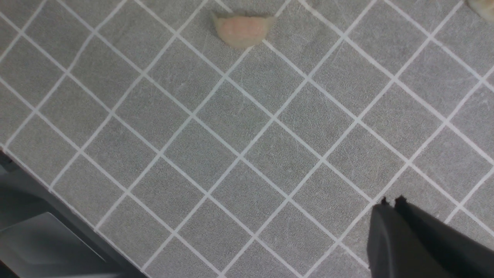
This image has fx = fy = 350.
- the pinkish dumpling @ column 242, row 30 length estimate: 37 mm.
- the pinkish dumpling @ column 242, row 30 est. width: 22 mm.
